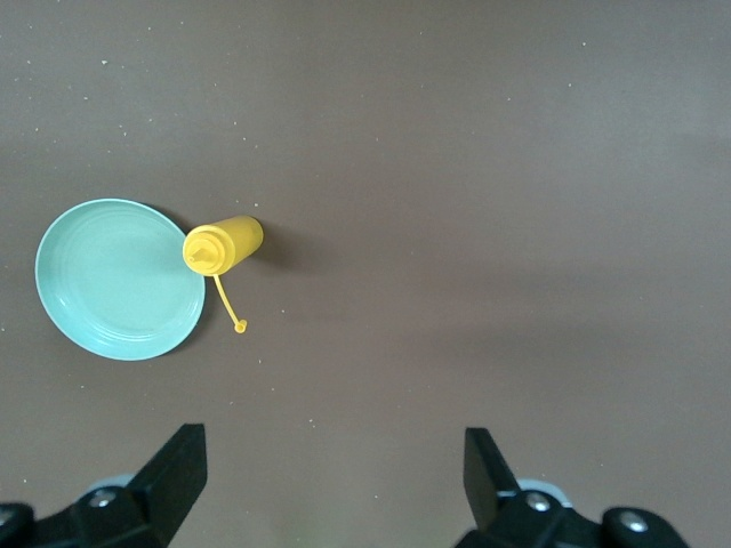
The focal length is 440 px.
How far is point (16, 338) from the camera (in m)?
0.561
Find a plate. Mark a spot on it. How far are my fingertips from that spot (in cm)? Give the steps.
Where the fingertips would meet: pixel (339, 436), depth ≈ 16.4 cm
Plate: pixel (120, 291), depth ≈ 54.4 cm
Ahead = object depth − fingertip depth = 54.4 − 16.4 = 38.0 cm
Right of the fingertips ≈ -29.7 cm
Down from the fingertips ≈ -4.0 cm
Straight-line distance = √(ahead² + right² + down²) = √(38.0² + (-29.7)² + (-4.0)²) = 48.4 cm
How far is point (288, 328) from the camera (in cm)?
56.6
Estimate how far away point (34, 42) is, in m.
0.485
